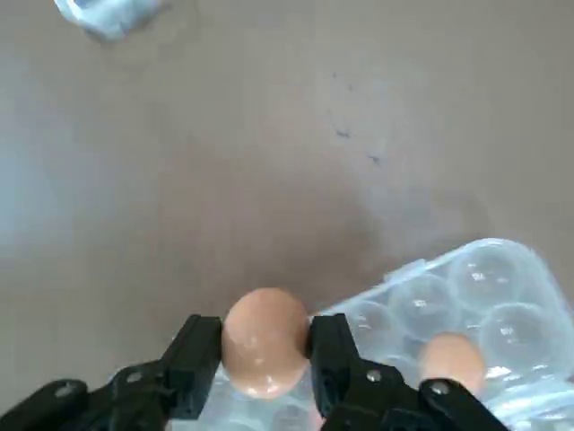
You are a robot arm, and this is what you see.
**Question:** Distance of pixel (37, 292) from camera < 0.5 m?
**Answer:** yes

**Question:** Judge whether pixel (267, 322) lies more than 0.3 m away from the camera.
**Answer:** no

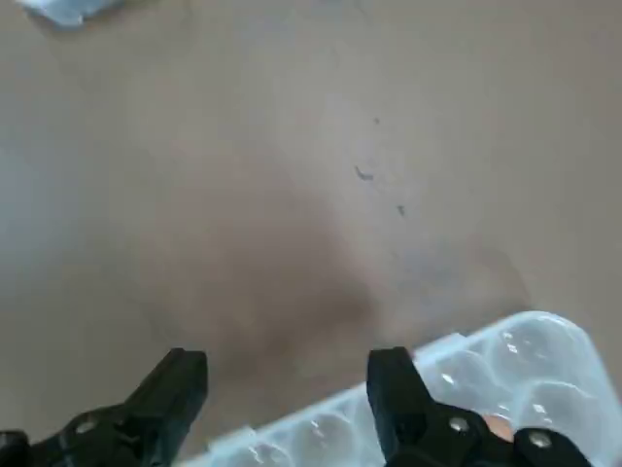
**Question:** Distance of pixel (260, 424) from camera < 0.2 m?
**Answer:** no

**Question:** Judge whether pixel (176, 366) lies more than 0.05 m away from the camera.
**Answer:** yes

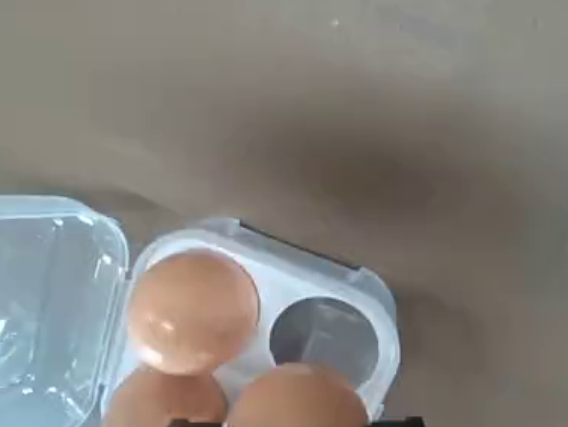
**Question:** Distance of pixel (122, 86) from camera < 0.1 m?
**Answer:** no

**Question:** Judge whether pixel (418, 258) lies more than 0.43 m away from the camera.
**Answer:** no

